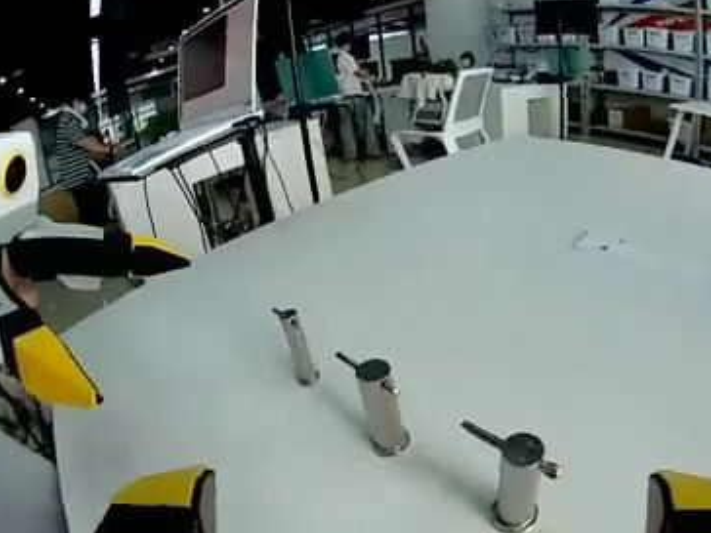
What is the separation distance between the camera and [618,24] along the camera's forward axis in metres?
3.894

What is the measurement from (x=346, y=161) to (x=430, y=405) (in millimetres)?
4249

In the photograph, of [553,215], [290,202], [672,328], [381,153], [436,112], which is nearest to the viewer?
[672,328]

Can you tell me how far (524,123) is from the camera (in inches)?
136.01

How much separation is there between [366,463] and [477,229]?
0.368 m

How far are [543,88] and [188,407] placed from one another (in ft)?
13.453

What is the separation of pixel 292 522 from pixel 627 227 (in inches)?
20.33

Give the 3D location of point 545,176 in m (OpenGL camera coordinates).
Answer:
(0.347, 0.172, -0.695)

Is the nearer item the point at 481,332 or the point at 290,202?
the point at 481,332

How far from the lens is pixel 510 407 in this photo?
25.4cm

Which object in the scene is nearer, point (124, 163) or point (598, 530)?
point (598, 530)

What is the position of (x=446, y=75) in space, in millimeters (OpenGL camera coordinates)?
(893, 2024, -3935)

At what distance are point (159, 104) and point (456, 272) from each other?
5.161m

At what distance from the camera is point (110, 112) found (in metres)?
4.087

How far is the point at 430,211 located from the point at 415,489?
0.453 m

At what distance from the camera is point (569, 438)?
8.53 inches

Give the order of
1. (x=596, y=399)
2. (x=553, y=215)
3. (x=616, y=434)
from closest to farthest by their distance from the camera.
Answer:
1. (x=616, y=434)
2. (x=596, y=399)
3. (x=553, y=215)

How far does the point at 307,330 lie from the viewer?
38.2 centimetres

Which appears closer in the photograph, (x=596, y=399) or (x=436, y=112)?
(x=596, y=399)

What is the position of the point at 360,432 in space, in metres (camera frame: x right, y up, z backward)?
(0.001, -0.111, -0.262)

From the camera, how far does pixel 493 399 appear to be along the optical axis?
0.865 feet

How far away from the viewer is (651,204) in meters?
0.523

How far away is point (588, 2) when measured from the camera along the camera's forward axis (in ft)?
9.171
